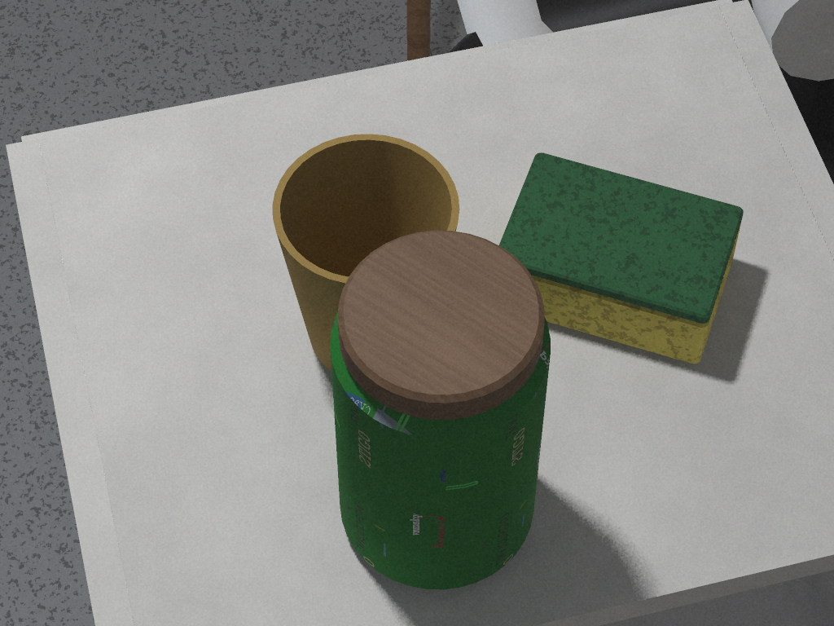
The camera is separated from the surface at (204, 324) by 34.0 inches.
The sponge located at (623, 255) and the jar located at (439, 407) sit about 7.2 inches from each other.
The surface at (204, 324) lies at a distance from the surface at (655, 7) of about 19.5 inches.
